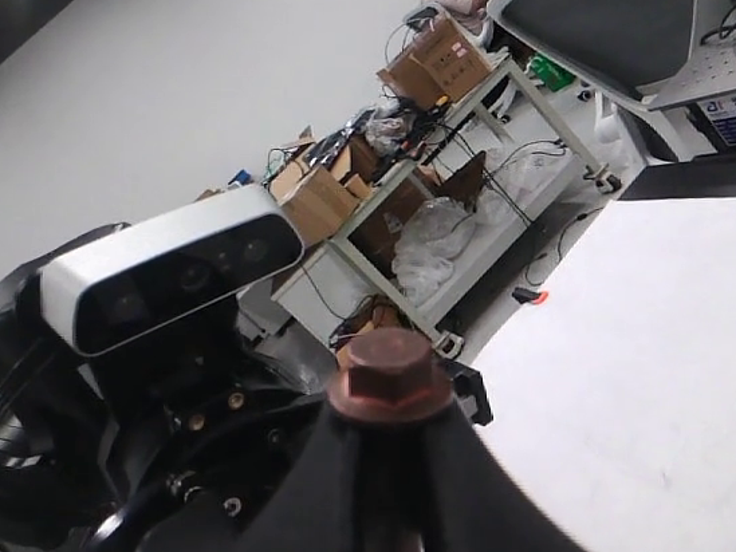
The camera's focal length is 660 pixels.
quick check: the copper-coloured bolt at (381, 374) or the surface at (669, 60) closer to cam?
copper-coloured bolt at (381, 374)

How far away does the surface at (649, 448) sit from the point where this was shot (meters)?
0.49

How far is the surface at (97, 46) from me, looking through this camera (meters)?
4.02

